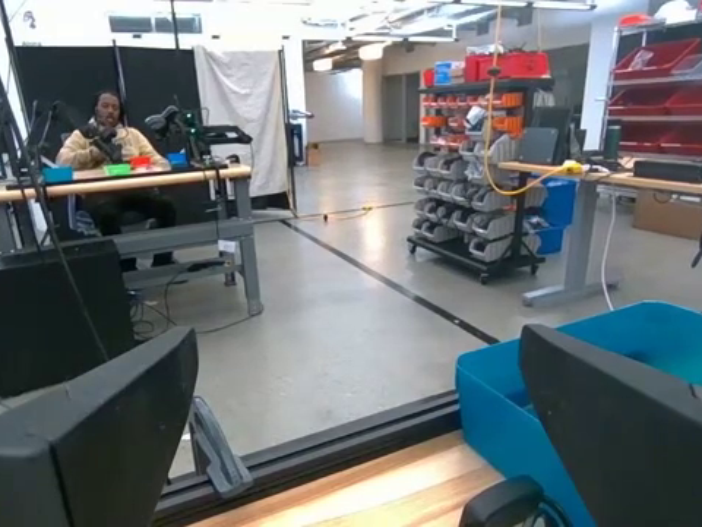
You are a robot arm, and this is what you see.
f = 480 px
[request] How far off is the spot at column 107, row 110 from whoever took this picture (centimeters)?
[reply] 255.3 cm
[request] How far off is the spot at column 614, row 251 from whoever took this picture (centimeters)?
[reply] 370.0 cm
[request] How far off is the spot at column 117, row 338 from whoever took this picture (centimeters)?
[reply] 207.0 cm
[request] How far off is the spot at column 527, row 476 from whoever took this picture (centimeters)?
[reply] 29.5 cm
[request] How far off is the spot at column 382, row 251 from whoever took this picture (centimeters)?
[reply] 383.6 cm
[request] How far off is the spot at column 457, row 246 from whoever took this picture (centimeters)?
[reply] 348.9 cm
